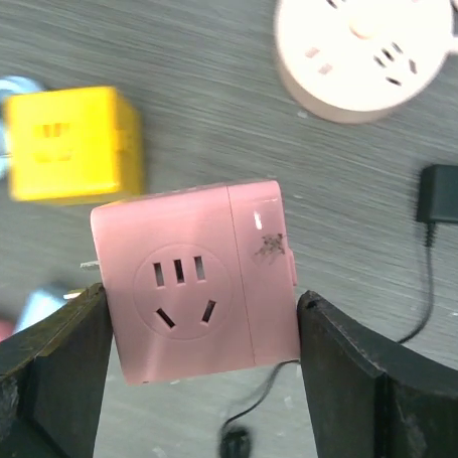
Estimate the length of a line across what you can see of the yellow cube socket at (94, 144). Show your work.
Actual size: about 7.6 cm
Edge pixels: (11, 152), (140, 141)
Size in the image = sqrt((140 - 11)^2 + (152 - 141)^2) = 129 px
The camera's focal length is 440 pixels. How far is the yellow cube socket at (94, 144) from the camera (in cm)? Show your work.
Distance from the camera = focal length * actual size / size in the image = 440 * 7.6 / 129 = 25.9 cm
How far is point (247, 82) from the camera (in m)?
0.288
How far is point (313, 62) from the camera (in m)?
0.255
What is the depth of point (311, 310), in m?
0.127
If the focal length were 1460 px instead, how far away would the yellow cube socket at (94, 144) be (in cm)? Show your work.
Distance from the camera = focal length * actual size / size in the image = 1460 * 7.6 / 129 = 86.0 cm
